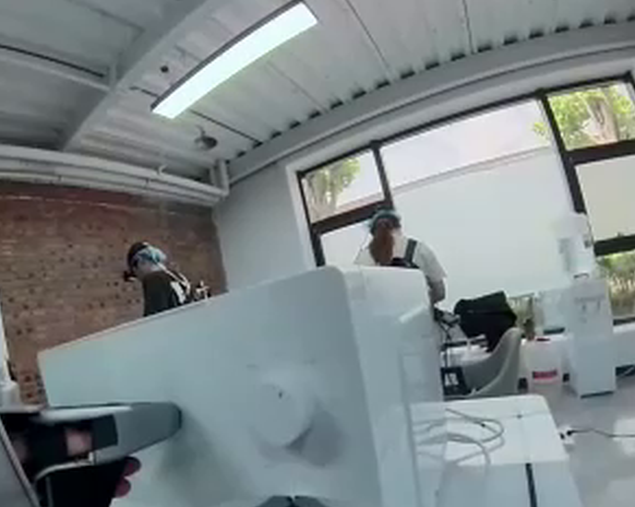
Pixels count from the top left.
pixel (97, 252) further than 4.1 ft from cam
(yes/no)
Yes.
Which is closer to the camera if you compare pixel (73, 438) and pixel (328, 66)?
Pretty sure it's pixel (73, 438).
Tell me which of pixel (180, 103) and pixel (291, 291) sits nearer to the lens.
That would be pixel (291, 291).
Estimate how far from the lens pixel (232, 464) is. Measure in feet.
The camera is 0.6 ft from pixel (232, 464).
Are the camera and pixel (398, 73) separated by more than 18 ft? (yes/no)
No.
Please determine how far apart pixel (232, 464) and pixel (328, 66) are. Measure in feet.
About 9.3 ft.
